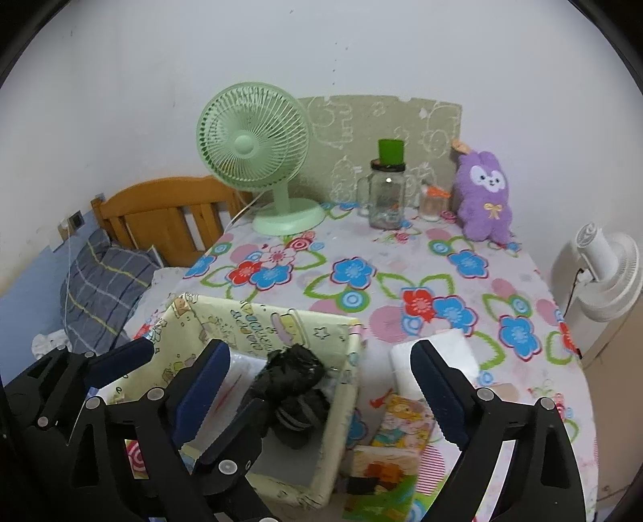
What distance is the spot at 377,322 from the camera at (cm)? 31.5 cm
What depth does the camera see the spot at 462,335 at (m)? 0.243 m
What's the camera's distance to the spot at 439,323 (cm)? 30.0 cm
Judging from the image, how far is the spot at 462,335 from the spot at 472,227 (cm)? 30.0 cm
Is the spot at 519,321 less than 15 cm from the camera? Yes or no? no
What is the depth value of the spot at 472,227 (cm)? 43.7 cm
